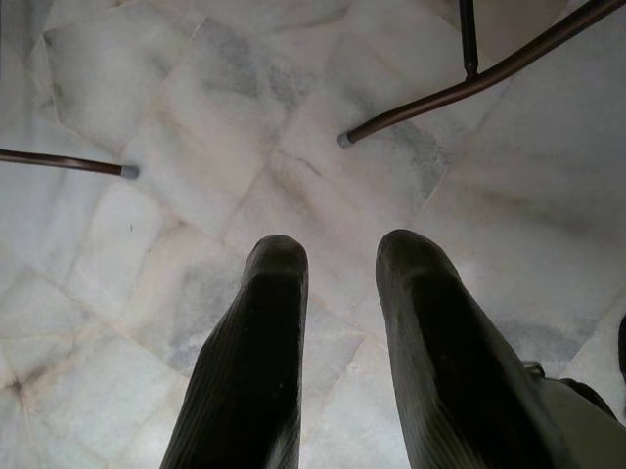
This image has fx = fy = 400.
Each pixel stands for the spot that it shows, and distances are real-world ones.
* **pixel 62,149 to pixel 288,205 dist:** 51.0 cm
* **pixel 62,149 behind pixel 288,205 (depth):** 12.4 cm
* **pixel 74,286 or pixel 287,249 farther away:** Pixel 74,286
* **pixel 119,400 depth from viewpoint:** 74.7 cm
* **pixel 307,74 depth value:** 70.8 cm
